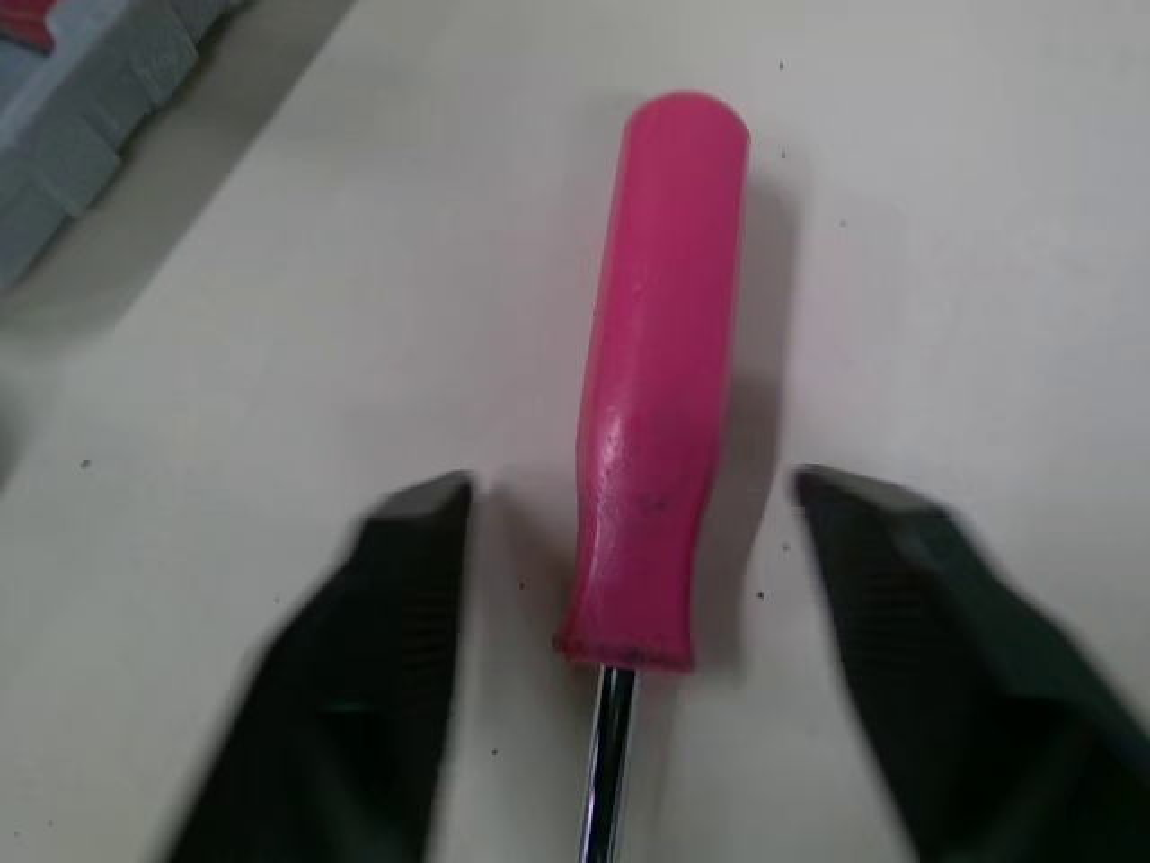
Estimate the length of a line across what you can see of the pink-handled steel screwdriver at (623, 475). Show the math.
Physical size: about 1.7 cm
Opposite edges: (578, 471), (708, 485)
Size in pixels = sqrt((708 - 578)^2 + (485 - 471)^2) = 131 px
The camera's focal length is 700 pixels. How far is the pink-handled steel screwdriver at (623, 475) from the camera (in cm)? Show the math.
Distance = focal length * physical size / size in pixels = 700 * 1.7 / 131 = 9.1 cm
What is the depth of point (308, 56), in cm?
12.8
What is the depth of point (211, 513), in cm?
10.4
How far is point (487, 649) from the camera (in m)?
0.10
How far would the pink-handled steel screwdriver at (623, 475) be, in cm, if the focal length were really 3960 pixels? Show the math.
Distance = focal length * physical size / size in pixels = 3960 * 1.7 / 131 = 51.4 cm
